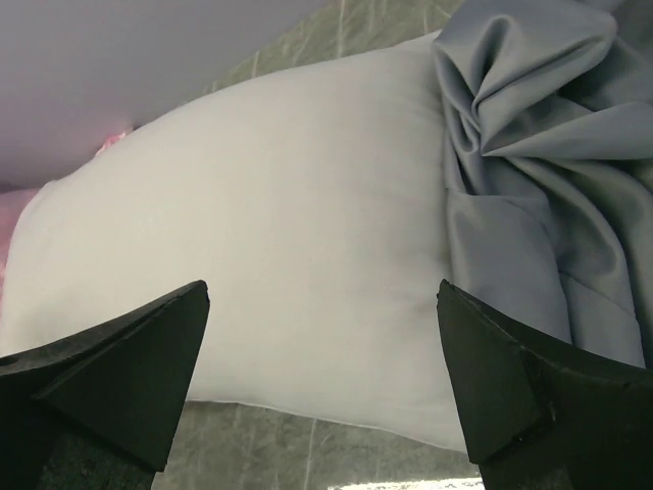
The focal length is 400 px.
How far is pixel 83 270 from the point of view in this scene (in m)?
0.331

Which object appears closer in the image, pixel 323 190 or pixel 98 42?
pixel 323 190

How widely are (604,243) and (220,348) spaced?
0.246 m

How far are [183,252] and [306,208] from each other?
0.096m

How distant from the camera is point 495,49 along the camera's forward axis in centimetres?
23.1

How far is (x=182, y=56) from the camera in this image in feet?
1.919

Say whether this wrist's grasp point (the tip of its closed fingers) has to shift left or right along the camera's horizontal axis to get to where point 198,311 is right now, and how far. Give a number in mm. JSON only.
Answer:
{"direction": "left", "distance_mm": 43}

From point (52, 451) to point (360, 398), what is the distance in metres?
0.188

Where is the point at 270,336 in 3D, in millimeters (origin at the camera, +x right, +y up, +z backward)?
(-39, -58, -247)

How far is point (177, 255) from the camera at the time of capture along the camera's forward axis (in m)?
0.277

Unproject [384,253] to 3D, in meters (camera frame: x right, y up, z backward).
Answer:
(0.028, -0.006, -0.231)

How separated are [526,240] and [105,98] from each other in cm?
67.1

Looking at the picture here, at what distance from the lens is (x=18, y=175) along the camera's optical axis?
78.7cm

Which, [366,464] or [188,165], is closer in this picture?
[188,165]

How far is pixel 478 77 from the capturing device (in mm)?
234

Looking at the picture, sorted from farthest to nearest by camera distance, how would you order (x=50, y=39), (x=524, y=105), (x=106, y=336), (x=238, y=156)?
1. (x=50, y=39)
2. (x=238, y=156)
3. (x=524, y=105)
4. (x=106, y=336)

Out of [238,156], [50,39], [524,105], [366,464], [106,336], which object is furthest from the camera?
[50,39]

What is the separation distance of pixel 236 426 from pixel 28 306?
9.82 inches

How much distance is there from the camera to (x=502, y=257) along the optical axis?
22.0 centimetres

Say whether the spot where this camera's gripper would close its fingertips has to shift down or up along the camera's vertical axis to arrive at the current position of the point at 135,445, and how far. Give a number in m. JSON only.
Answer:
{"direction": "down", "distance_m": 0.031}

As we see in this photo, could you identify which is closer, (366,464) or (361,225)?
(361,225)

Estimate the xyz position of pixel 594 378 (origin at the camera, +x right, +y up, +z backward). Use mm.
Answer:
(42, -22, -65)

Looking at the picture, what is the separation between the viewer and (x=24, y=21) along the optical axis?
0.502 metres

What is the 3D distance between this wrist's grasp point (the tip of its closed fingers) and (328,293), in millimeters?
84

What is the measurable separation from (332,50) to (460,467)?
484mm

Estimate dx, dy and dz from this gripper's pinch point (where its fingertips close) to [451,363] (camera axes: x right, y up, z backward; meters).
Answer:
(0.044, -0.022, 0.016)

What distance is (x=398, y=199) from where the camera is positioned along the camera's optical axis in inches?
9.37
